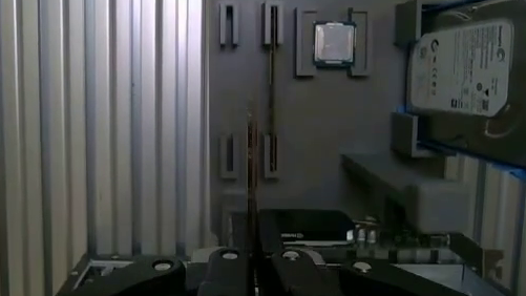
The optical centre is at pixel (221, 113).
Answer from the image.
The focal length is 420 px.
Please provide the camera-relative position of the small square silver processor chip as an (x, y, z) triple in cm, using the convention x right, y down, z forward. 9.2, -6.2, 34.0
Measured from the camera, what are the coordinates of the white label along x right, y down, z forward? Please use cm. 16.4, -3.3, 28.3
